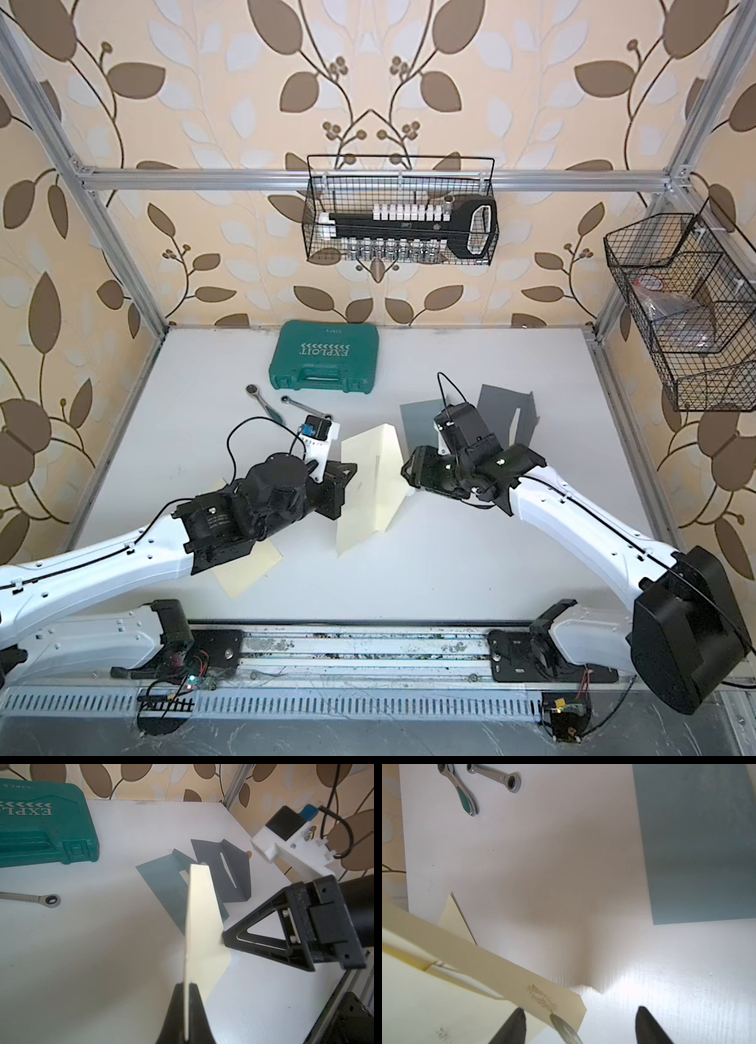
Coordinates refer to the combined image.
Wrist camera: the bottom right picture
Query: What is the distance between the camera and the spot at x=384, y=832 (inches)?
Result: The depth is 22.7 in.
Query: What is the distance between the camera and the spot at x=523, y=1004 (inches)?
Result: The depth is 4.5 in.
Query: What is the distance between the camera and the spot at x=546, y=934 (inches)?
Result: The depth is 10.7 in.
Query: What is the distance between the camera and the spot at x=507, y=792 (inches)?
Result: The depth is 12.0 in.
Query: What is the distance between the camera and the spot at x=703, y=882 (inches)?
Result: The depth is 6.5 in.
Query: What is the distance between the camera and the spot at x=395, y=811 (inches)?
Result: The depth is 23.3 in.
